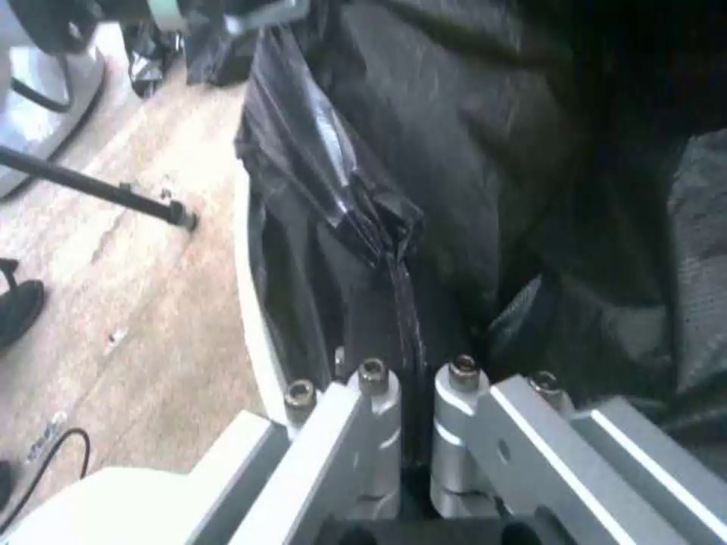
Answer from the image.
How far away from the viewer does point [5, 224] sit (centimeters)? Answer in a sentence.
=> Along the camera's viewing axis, point [5, 224] is 111.4 centimeters out.
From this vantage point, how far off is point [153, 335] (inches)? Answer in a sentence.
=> From where the picture was taken, point [153, 335] is about 27.8 inches away.
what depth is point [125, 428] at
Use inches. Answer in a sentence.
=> Relative to the camera, point [125, 428] sits at a depth of 25.3 inches.
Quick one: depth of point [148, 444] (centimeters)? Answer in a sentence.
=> From where the picture was taken, point [148, 444] is about 61.3 centimeters away.
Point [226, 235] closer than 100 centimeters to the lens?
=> Yes
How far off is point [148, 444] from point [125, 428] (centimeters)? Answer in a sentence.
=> The real-world distance between point [125, 428] and point [148, 444] is approximately 6.6 centimeters.
